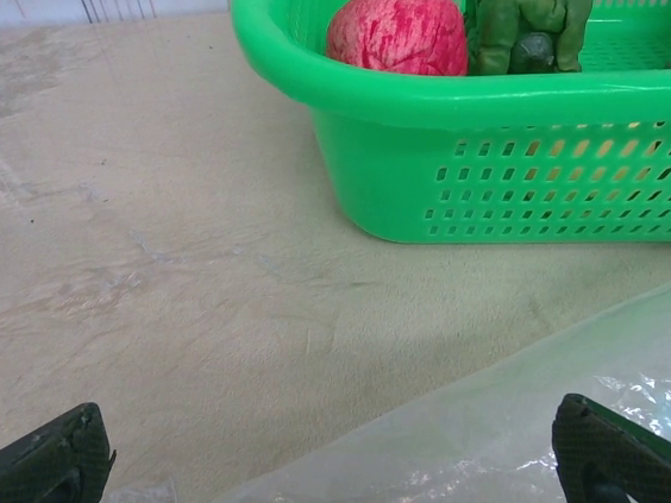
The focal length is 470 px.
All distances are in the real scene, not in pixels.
### Measure how far the spot at pixel (201,459) and the spot at pixel (616,38) are from each other. Answer in a sentence.
They're about 35.7 centimetres apart.

### Depth estimate for the spot at pixel (616,38), please. Answer in a sentence.
It's 31.7 centimetres away.

### Please report the distance between the lens and the spot at pixel (224,331). Answer in a sentence.
I'd say 18.2 centimetres.

### Estimate the camera's range to the spot at pixel (201,459). Tell me briefly.
Somewhere near 15.1 centimetres.

### What's the camera depth reading for the spot at pixel (69,285)? Answer in a sentence.
I'd say 19.6 centimetres.

### how far away is the spot at pixel (604,502) from the camera in this shot
Answer in a sentence.
It's 8.0 centimetres away.

### How far is the spot at pixel (604,502) from the spot at pixel (88,194)? Answer in a sentence.
I get 24.2 centimetres.

